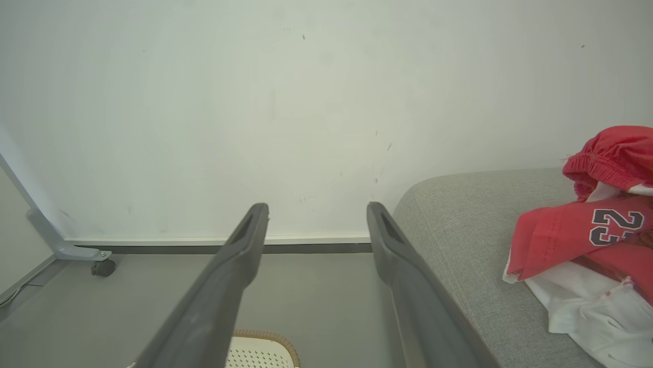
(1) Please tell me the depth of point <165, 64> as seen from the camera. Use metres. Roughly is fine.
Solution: 0.55
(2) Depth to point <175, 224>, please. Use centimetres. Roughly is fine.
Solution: 78
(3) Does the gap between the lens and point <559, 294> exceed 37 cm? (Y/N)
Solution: N
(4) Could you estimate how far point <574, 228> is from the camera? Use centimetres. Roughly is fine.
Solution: 20
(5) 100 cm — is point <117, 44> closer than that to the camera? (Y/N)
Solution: Y
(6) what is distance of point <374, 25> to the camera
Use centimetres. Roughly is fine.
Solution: 48
